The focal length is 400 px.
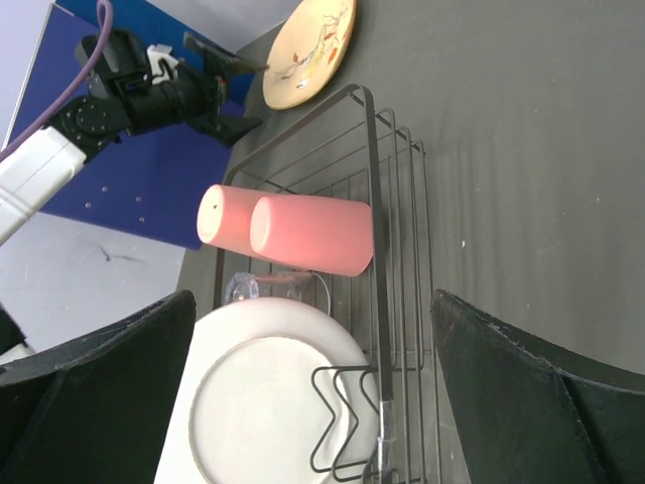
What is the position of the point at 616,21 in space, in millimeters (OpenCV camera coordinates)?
(232, -177, 309)

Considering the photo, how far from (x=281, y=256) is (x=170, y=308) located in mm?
237

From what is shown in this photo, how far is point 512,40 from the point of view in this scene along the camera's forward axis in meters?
0.37

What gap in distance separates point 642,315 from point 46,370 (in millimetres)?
318

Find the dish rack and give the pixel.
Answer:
(368, 151)

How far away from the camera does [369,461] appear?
347mm

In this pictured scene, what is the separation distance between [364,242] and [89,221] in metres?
0.47

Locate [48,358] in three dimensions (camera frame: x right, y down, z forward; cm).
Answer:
(-5.8, 2.4, 8.2)

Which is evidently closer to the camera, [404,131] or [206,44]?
[404,131]

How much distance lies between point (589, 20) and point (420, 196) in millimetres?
199

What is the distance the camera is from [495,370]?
0.10 m

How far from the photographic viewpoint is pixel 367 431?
346mm

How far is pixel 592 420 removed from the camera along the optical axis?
0.06m

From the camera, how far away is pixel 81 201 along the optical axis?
0.60m

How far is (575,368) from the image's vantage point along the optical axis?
0.257ft

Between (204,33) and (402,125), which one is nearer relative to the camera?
(402,125)

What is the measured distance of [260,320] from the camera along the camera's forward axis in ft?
1.13

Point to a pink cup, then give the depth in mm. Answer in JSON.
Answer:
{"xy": [312, 237], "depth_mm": 357}

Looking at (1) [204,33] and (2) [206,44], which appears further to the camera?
(1) [204,33]
